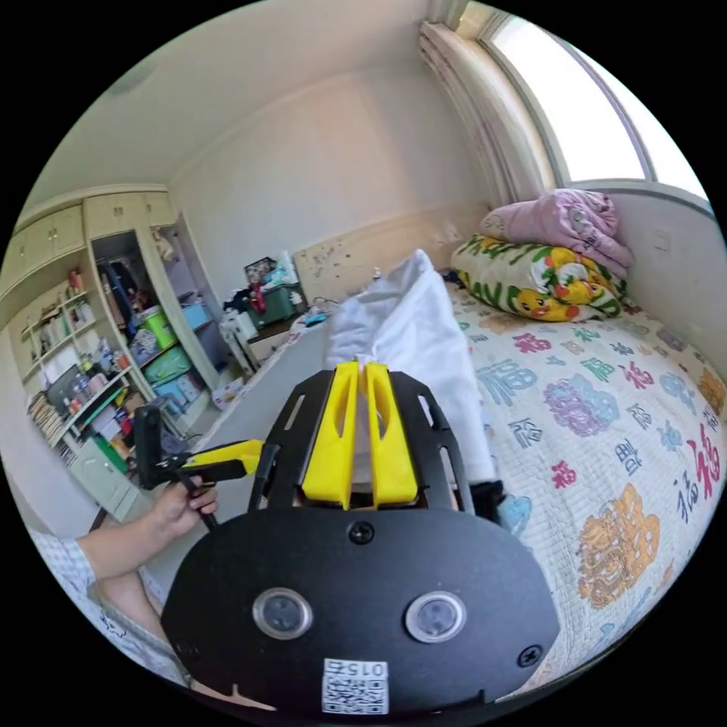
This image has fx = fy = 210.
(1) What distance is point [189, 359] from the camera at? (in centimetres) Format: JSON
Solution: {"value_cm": 398.2}
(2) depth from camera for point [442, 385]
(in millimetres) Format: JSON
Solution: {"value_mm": 494}
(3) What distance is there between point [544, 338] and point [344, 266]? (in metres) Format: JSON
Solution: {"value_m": 3.735}
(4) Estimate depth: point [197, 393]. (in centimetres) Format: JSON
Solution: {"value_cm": 417.1}
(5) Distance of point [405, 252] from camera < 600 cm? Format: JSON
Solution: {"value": true}
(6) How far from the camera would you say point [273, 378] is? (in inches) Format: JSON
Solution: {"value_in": 76.0}
